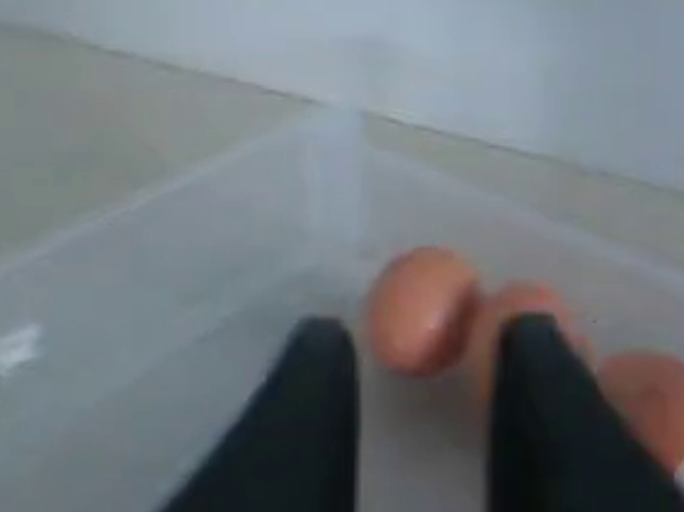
Prompt: How wide is the brown egg at pixel <423, 299> from the gripper's point of view?
Response: 40 mm

